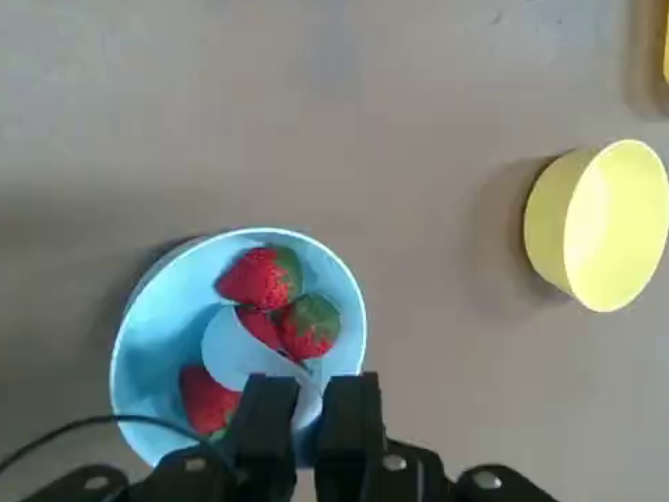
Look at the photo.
1. Give me the range from the camera to the surface at column 457, row 246.
A) 7 inches
B) 14 inches
B
2. In this picture, how far from the camera is the surface at column 652, row 249?
A) 28 inches
B) 51 inches
C) 15 inches
C
3. How far from the camera would you say the surface at column 569, row 11 is?
A) 3 inches
B) 14 inches
C) 7 inches
B
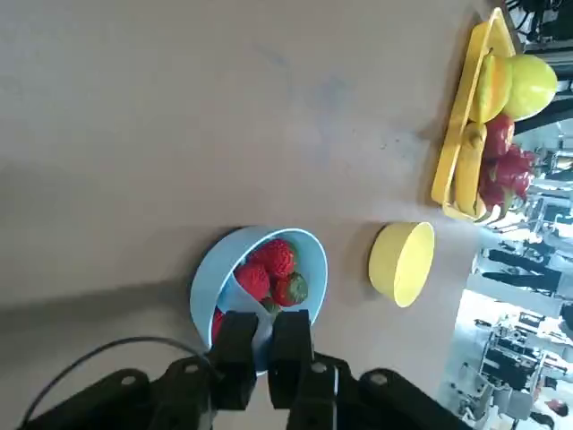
4. Give me the range from the camera to the surface at column 239, row 246.
A) 15 inches
B) 9 inches
B
5. In this picture, how far from the camera is the surface at column 423, row 305?
A) 57 inches
B) 26 inches
B
6. How far from the camera would you say the surface at column 101, row 244 is?
A) 8 inches
B) 4 inches
C) 16 inches
A
